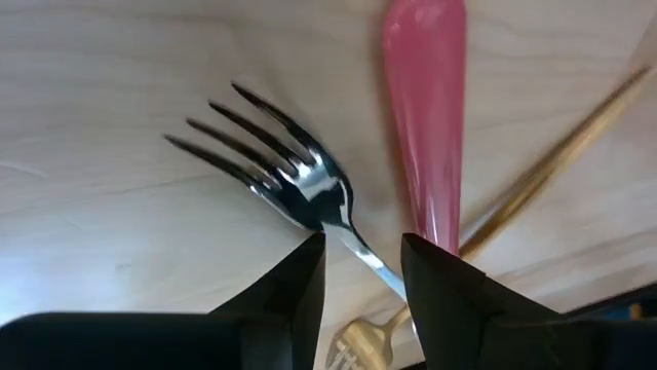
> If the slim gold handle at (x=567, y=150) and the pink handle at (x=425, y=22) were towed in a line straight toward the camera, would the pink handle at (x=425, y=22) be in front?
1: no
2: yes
2
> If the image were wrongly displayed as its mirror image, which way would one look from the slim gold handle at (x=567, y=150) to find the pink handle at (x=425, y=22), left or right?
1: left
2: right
2
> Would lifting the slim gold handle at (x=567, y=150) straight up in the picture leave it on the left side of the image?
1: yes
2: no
2
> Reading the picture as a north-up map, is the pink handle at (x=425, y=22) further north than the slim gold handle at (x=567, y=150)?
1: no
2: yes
2
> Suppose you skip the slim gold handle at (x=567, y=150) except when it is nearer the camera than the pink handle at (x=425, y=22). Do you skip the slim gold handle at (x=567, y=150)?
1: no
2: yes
2
